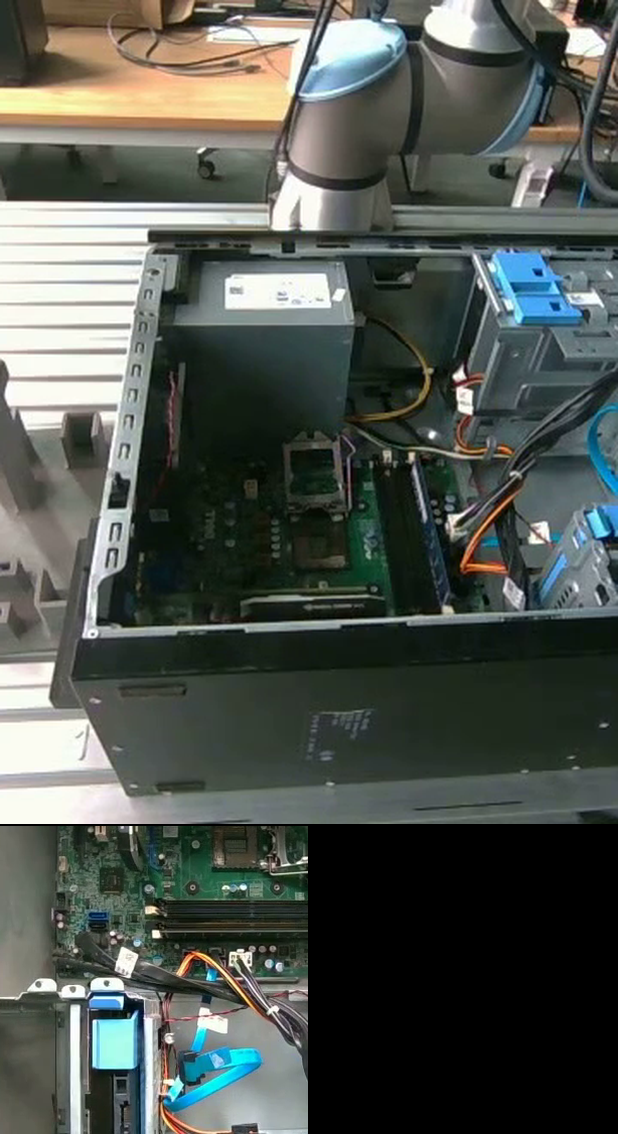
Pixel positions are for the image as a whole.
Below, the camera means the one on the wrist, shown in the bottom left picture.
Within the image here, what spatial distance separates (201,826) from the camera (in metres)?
0.360

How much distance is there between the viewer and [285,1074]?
35.3 cm

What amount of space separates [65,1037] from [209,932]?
163 millimetres

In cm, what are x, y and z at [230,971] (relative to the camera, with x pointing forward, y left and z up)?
(32.2, -6.2, 0.7)

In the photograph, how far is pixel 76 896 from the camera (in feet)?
1.206

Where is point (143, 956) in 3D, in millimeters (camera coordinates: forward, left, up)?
(357, 8, 20)

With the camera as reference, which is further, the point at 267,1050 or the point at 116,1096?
the point at 267,1050

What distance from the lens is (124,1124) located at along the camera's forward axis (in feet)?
0.708

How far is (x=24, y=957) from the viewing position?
304mm

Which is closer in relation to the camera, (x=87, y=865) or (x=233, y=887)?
(x=233, y=887)

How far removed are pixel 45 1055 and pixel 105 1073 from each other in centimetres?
14.5

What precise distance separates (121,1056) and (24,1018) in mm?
125

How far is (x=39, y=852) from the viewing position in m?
0.337

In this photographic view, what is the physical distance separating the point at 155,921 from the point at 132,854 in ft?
0.222

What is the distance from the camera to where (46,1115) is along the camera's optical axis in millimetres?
337

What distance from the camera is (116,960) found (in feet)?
0.960

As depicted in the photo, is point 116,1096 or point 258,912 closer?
point 116,1096

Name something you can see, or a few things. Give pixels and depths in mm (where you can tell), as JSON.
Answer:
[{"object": "blue data cable", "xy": [237, 1058]}, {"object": "disk", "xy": [114, 1104], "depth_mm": 217}]
